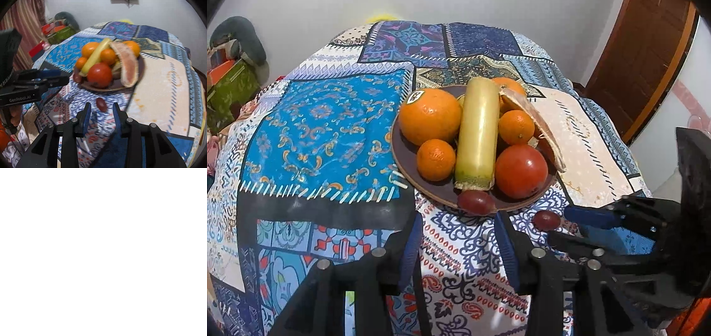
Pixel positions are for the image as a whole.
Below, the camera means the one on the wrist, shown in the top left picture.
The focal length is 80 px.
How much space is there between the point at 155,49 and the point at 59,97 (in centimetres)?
37.1

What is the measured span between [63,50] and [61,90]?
0.684 feet

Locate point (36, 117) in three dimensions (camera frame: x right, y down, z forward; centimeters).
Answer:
(-16.9, 8.4, 14.7)

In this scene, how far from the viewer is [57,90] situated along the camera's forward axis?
0.643 ft

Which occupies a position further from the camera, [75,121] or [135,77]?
[135,77]

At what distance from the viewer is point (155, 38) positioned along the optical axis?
0.985ft

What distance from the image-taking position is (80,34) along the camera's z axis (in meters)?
0.423

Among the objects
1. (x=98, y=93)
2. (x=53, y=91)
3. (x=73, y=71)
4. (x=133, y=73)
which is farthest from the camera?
(x=73, y=71)

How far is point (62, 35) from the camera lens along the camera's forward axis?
1.094 metres

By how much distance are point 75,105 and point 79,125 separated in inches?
3.55

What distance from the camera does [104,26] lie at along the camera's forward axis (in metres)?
0.414

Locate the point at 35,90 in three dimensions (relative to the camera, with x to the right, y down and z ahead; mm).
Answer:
(-78, 6, 71)

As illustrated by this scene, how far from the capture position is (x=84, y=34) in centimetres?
41.9

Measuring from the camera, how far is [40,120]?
0.139 m

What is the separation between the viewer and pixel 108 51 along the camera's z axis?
145 millimetres

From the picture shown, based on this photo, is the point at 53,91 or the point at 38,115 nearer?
the point at 38,115

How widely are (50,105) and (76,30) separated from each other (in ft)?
5.413
